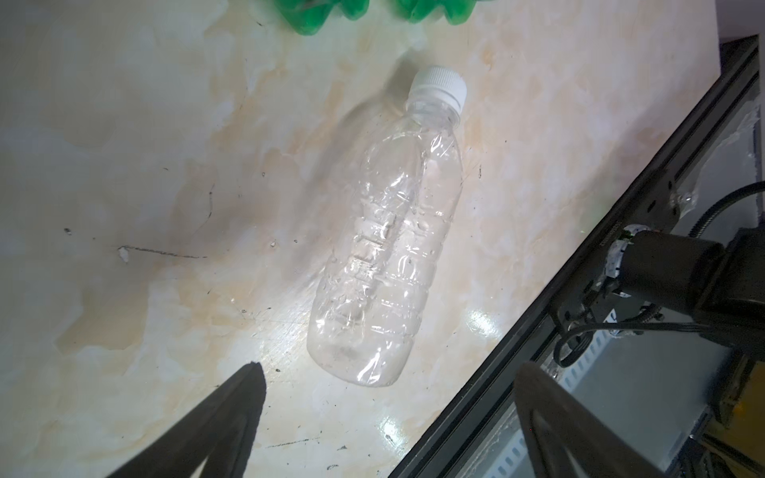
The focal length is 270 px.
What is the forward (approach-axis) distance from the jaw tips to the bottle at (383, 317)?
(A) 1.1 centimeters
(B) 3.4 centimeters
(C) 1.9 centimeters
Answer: B
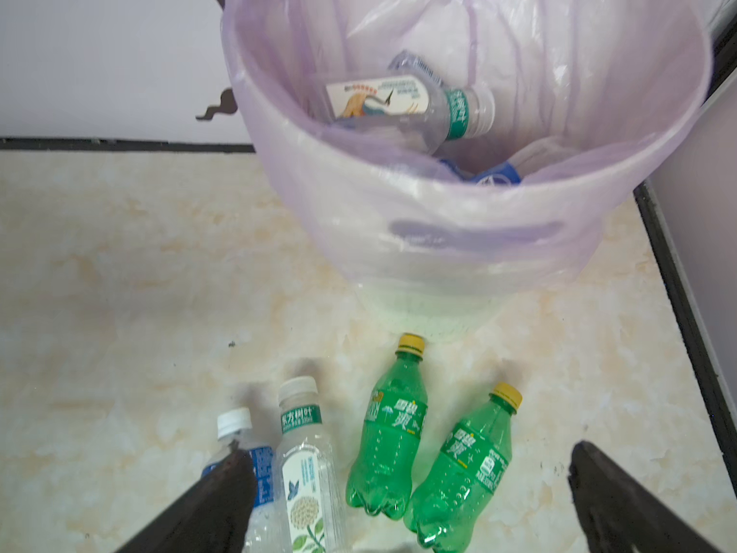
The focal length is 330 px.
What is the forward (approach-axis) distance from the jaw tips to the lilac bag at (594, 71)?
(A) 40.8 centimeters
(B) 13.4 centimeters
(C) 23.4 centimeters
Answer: C
